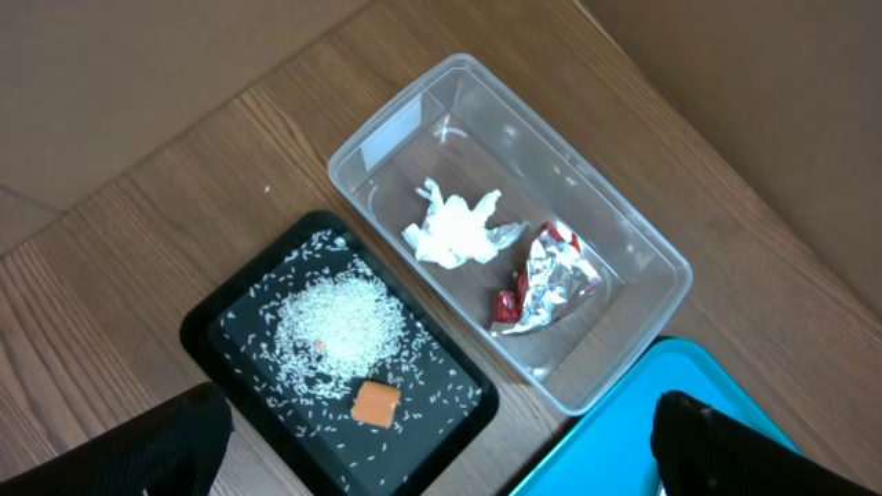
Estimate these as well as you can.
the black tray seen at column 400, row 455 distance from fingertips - 39 centimetres.
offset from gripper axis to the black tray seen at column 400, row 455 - 4 centimetres left; 31 centimetres down.
